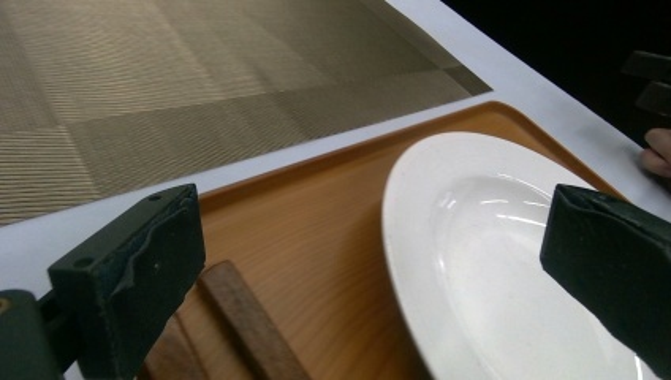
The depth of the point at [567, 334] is 0.182 m.
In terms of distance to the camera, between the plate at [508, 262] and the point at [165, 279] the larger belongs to the plate at [508, 262].
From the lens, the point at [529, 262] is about 0.207 m away.
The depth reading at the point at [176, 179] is 0.173 m.
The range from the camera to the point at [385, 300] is 0.168 m.
